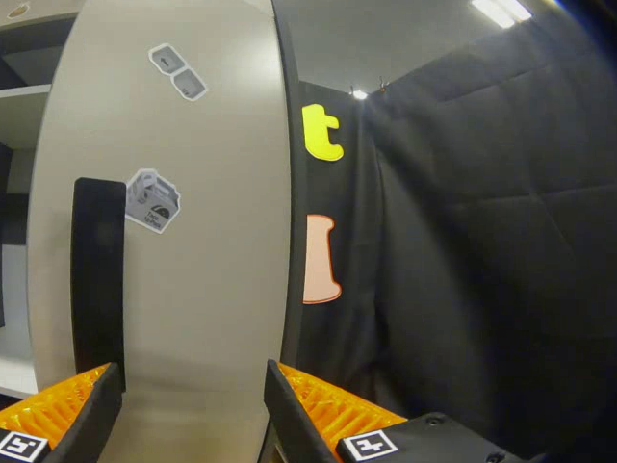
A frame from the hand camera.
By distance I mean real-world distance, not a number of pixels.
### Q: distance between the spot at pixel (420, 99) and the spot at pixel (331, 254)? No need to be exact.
0.73m

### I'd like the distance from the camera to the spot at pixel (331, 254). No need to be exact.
0.99m

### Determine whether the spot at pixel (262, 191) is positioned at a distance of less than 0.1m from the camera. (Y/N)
N

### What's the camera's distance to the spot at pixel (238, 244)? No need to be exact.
0.32m

